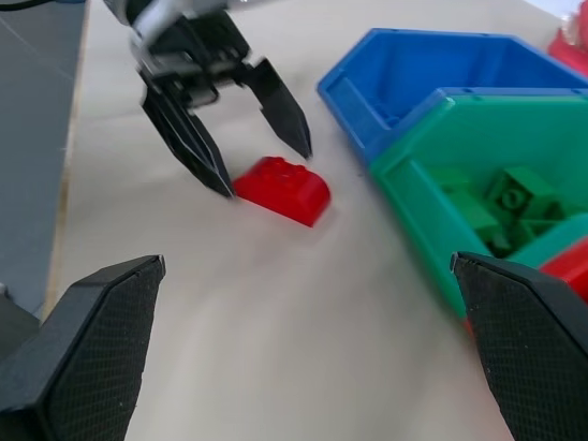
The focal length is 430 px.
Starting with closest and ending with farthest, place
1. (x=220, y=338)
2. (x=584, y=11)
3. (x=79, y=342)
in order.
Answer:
(x=79, y=342)
(x=220, y=338)
(x=584, y=11)

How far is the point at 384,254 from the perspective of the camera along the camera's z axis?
0.26m

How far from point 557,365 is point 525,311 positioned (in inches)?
0.43

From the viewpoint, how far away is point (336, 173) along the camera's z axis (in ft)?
1.05

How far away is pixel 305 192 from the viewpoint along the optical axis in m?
0.26

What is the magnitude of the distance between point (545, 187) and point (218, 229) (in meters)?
0.21

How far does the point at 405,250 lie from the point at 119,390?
0.21 meters

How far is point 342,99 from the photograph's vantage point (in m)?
0.32

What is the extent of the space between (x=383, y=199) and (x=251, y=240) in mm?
103

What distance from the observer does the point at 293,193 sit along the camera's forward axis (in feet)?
0.86

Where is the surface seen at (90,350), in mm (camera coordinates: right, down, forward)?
(-31, 20, 63)

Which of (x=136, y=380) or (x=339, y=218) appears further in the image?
(x=339, y=218)

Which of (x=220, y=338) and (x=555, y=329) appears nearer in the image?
(x=555, y=329)

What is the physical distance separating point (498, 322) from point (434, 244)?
15.5 centimetres

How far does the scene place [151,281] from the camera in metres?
0.09

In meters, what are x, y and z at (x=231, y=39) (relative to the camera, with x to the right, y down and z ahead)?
(-0.040, -0.116, 0.274)

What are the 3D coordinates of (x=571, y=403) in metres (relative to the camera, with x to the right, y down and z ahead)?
(0.042, 0.028, 0.062)

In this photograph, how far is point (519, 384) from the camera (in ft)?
0.25

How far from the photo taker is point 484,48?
367mm

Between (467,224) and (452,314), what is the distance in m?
0.05

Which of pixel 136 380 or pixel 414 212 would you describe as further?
pixel 414 212

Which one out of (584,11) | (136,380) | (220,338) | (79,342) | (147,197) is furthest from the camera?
(584,11)

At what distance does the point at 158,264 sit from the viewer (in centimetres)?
9.6
